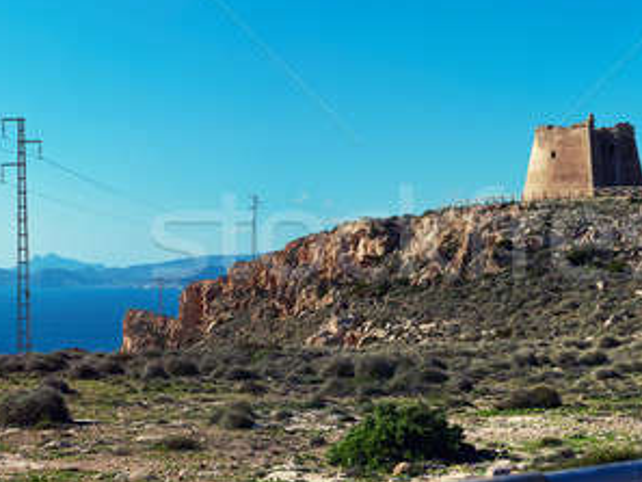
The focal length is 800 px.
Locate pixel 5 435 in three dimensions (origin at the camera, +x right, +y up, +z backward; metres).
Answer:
(-6.30, -3.95, -17.53)

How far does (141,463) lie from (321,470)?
10.3 feet

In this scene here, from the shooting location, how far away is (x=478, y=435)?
1589 cm

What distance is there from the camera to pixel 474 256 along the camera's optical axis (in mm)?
54919

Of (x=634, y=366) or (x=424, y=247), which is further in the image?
(x=424, y=247)

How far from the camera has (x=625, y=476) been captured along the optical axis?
252cm

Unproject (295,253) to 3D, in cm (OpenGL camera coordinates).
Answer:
(-192, -102, -6388)

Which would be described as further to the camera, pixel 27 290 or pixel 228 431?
pixel 27 290

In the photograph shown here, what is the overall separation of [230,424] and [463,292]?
35280 mm

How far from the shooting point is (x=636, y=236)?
169ft

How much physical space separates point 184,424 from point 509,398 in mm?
7933

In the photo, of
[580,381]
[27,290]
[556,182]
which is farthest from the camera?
[556,182]

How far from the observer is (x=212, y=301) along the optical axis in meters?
65.5

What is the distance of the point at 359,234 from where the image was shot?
61.2m

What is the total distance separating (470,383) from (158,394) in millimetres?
9330

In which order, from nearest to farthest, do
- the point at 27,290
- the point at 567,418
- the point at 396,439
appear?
the point at 396,439 → the point at 567,418 → the point at 27,290

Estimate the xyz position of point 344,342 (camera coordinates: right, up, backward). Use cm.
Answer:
(155, -643, -5113)

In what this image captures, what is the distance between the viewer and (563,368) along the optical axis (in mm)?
27635

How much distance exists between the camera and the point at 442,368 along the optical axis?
28789 millimetres

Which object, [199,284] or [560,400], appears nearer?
[560,400]

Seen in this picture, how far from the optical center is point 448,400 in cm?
2116

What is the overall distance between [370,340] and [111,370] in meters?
20.6

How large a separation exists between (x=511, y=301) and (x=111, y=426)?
33386 millimetres
